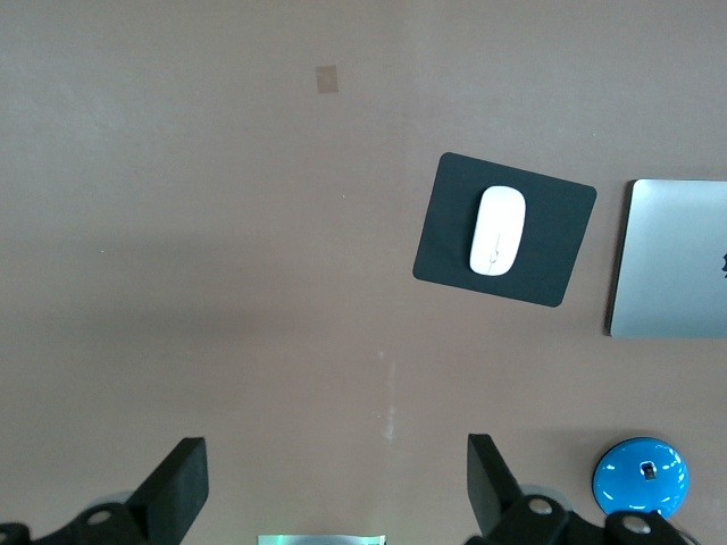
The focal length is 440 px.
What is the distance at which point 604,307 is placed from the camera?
1.943 feet

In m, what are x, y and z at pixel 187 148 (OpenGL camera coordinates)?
(-0.213, 0.154, -0.521)

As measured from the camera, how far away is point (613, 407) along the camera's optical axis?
0.630m

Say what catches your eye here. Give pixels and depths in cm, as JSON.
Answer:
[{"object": "blue desk lamp", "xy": [642, 478], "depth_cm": 63.4}, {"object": "closed silver laptop", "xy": [670, 259], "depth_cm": 57.4}, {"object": "white oval mouse", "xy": [499, 231], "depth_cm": 54.4}]

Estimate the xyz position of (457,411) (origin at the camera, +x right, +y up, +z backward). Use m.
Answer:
(0.127, -0.189, -0.620)

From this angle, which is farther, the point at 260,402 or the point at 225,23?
the point at 260,402

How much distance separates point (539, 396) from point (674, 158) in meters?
0.357

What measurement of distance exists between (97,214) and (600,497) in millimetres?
801

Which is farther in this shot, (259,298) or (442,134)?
(259,298)

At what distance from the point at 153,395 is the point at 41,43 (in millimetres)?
441

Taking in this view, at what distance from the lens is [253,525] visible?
0.651 m

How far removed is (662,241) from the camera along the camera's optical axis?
0.567 m

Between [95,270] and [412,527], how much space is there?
577 mm

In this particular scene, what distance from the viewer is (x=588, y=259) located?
575 mm

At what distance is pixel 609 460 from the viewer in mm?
640

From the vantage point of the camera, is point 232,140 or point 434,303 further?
point 434,303

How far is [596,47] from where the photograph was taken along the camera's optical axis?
1.684ft

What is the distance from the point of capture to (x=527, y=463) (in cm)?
64.6
